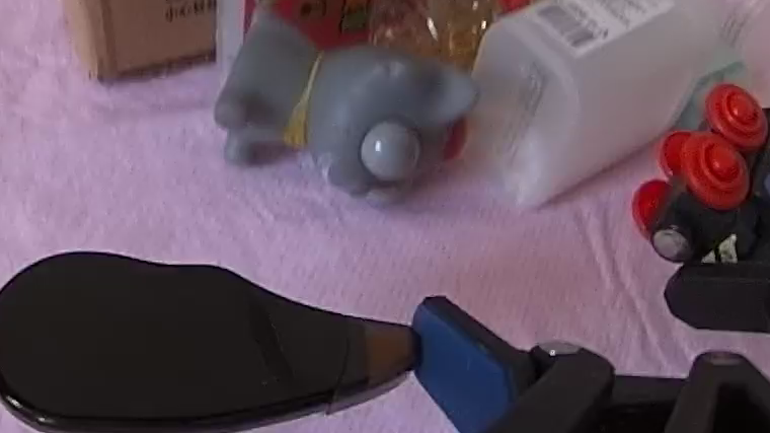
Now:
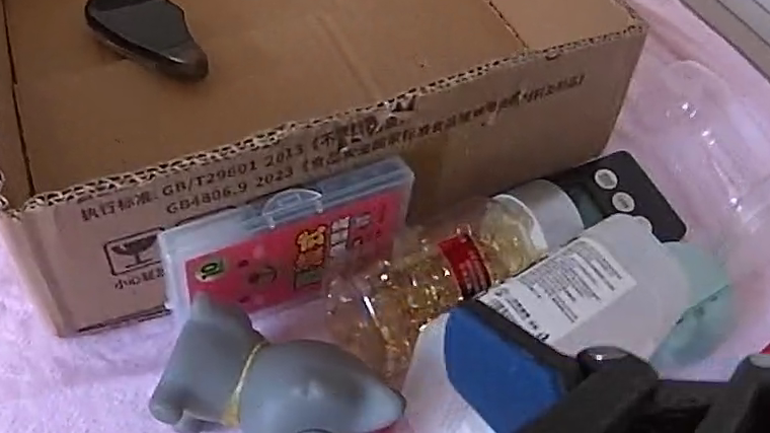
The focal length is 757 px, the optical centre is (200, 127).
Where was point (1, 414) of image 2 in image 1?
[39, 155]
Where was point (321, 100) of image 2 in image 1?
out of view
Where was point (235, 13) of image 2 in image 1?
out of view
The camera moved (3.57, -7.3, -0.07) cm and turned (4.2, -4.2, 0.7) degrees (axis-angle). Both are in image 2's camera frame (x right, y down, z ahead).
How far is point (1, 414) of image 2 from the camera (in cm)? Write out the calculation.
Same point in image 1: (39, 155)
Lens distortion: too large to triangulate
Depth ≈ 24.6 cm
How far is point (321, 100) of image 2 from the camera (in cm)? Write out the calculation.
Same point in image 1: out of view, so can't triangulate
Depth ≈ 32.7 cm
